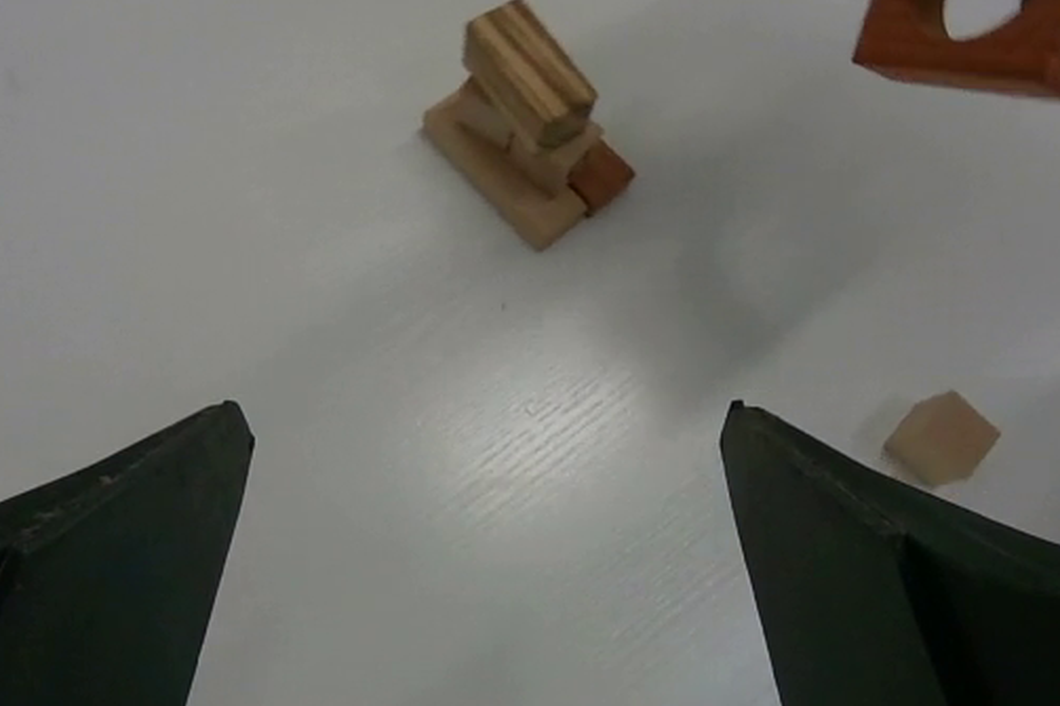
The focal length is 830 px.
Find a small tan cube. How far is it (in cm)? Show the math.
Pixel: (943, 437)
Edges: (908, 412), (975, 469)
Size in the image = √((975 - 908)² + (469 - 412)²) = 88 px
True size ≈ 3.8 cm
Distance from the camera = focal length · true size / size in the image = 830 · 3.8 / 88 = 35.8 cm
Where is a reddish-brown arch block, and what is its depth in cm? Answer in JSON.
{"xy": [968, 64], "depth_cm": 23.7}
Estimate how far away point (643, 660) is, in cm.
35.0
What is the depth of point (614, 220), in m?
0.42
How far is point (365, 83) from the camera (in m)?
0.42
